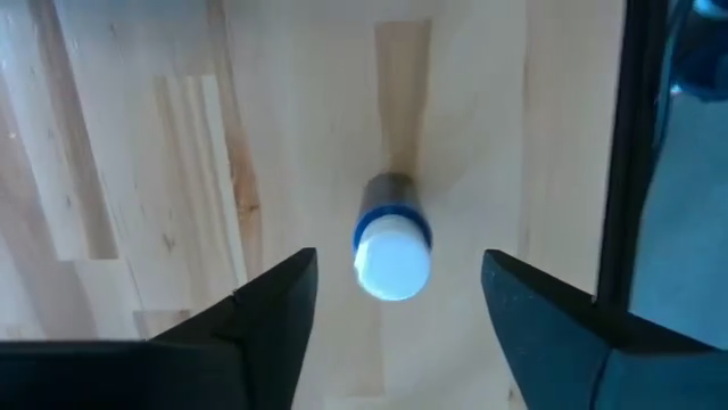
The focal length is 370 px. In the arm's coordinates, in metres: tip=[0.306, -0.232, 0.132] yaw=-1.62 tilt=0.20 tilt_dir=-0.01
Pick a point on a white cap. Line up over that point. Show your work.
White cap: pixel (393, 256)
Where the gripper would land: (395, 252)
Offset right in the picture ~ -0.001 m
Offset up in the picture ~ -0.002 m
Picture right, in the arm's axes = (cos(yaw), sin(yaw)) = (cos(-1.62), sin(-1.62)) = (-0.049, -0.999)
Picture up, in the arm's axes = (-sin(yaw), cos(yaw)) = (0.999, -0.049)
Move = offset right * picture right + offset up * picture up = -0.001 * (-0.049, -0.999) + (-0.002) * (0.999, -0.049) = (-0.002, 0.001) m
Target = tip + move = (0.306, -0.232) + (-0.002, 0.001) = (0.304, -0.231) m
Length of the move = sqrt((-0.002)**2 + 0.001**2) = 0.002 m
Lined up before the move (within 0.02 m)? 0.002 < 0.02, so yes
